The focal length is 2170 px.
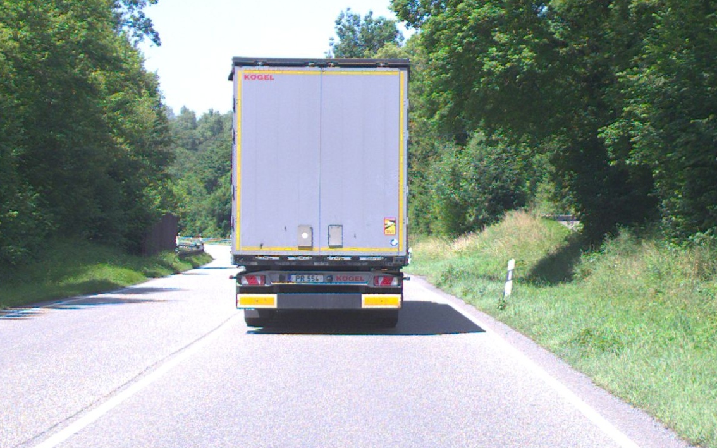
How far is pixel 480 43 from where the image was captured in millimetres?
56299

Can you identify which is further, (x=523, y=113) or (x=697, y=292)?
(x=523, y=113)

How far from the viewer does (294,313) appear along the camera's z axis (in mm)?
30755

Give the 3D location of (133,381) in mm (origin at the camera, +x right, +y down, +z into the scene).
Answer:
(-2260, 1576, 21751)

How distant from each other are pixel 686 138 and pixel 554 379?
22.2 m

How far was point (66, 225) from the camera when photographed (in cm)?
7290

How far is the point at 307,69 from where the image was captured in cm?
3048

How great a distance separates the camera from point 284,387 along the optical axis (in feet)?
69.2

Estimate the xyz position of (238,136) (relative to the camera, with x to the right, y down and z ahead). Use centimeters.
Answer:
(-167, -121, 3016)

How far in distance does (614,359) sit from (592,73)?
114ft

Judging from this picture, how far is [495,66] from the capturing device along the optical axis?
5733cm

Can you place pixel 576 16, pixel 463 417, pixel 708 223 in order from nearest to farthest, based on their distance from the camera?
1. pixel 463 417
2. pixel 708 223
3. pixel 576 16

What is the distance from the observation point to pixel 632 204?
192ft

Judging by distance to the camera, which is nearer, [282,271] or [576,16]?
[282,271]

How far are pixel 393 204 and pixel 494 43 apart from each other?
2607 centimetres

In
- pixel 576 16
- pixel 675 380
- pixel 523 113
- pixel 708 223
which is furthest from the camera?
pixel 523 113

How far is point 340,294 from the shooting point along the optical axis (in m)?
33.5

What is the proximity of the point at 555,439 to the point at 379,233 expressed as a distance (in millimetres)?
14364

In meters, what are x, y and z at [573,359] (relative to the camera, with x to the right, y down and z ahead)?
(2.62, 1.64, 26.32)

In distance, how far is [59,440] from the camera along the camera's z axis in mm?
15667

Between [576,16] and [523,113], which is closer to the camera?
[576,16]

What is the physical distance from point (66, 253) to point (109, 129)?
6.51m

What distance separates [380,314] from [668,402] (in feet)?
44.6
